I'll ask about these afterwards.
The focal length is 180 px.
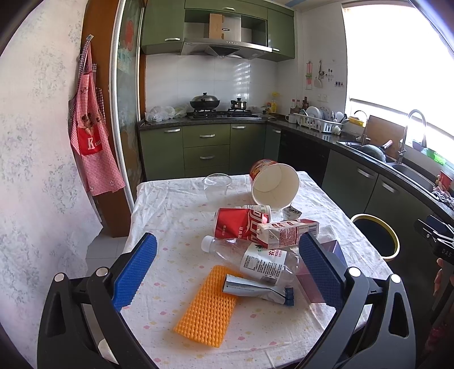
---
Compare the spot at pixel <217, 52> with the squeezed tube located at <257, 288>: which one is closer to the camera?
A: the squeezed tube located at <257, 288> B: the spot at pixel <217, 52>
A

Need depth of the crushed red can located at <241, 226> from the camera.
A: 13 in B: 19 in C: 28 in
A

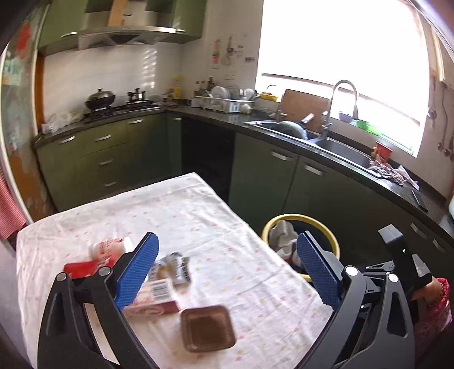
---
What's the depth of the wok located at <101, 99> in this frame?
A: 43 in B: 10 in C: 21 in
A

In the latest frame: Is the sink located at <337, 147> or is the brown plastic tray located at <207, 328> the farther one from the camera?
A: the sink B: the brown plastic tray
A

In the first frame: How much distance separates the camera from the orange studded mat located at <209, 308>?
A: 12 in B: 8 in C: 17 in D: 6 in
B

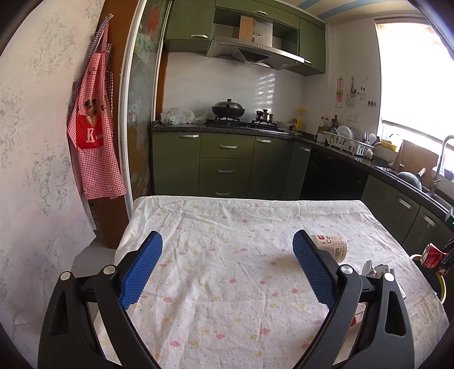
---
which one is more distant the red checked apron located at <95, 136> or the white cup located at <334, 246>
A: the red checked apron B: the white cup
A

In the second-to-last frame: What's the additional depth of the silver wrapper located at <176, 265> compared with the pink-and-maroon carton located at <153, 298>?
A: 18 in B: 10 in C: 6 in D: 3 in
D

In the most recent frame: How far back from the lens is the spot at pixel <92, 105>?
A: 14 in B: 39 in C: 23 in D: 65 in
C

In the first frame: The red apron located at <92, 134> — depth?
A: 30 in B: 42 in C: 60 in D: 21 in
A

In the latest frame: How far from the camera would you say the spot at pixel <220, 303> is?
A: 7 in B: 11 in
A

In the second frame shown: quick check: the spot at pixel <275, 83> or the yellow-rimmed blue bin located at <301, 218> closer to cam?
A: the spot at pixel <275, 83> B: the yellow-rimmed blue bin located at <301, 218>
B

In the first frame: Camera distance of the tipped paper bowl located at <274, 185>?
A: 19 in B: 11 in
A

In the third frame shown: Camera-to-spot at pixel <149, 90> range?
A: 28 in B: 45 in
B

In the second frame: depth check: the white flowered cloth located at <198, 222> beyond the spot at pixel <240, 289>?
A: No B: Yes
B

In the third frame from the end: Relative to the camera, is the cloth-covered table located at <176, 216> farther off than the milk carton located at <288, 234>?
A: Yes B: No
A

